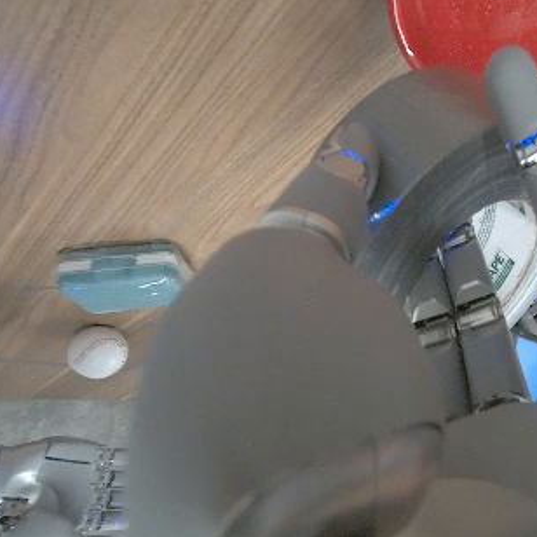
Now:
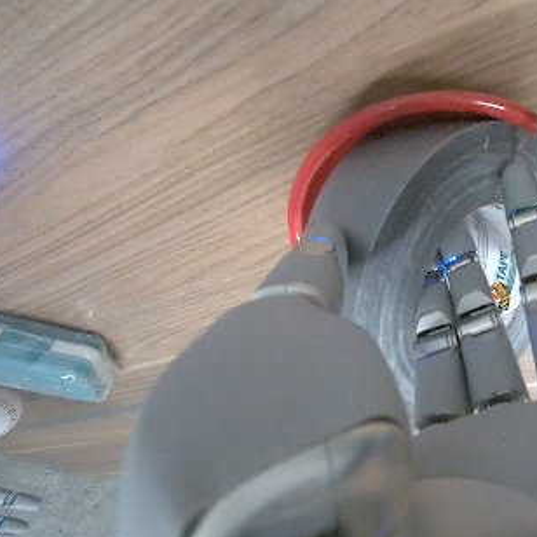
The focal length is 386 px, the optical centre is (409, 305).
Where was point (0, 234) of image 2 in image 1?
[59, 157]
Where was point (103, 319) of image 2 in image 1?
[168, 222]
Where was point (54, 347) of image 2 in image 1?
[139, 261]
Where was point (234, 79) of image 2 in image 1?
out of view
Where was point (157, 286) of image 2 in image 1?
[206, 165]
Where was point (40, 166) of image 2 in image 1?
[73, 58]
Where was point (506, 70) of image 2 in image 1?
out of view
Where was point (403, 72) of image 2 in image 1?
out of view
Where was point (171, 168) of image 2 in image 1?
[189, 11]
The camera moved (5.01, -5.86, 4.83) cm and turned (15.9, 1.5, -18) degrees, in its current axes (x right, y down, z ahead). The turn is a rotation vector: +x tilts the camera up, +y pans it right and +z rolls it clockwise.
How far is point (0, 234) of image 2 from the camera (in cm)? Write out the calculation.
Same point in image 1: (59, 157)
Lens distortion: small, but non-square pixels can throw off triangulation
Depth by eye ~ 30.0 cm
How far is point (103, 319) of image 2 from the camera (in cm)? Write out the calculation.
Same point in image 1: (168, 222)
Lens distortion: small, but non-square pixels can throw off triangulation
Depth by eye ~ 38.6 cm
